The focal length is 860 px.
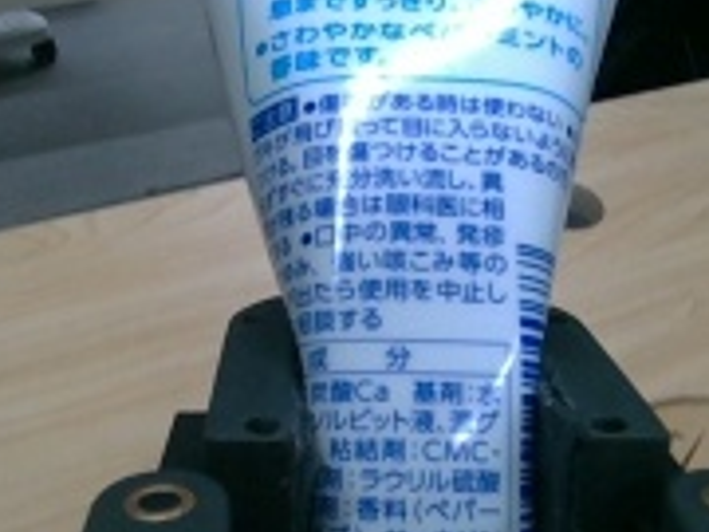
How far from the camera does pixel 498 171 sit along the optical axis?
0.088 metres

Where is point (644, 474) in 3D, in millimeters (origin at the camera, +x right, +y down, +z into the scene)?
(26, 19, 78)

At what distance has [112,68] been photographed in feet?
5.612

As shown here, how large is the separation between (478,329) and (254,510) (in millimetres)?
28

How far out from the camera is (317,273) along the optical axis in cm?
8.7

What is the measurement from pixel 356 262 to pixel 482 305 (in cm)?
1.3

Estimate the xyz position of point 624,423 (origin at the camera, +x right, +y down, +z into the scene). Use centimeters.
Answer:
(2.5, 1.5, 8.0)

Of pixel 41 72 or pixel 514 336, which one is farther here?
pixel 41 72

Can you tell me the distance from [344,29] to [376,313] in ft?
0.095

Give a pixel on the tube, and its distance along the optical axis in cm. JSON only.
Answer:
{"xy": [419, 242], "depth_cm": 8.6}

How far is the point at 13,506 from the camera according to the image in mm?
293

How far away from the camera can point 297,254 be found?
0.290 feet

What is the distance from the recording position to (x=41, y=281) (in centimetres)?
38.8

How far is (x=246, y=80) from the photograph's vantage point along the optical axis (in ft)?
0.305

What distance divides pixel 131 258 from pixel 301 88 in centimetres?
33.4

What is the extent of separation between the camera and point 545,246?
90mm

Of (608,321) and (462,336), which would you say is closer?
(462,336)
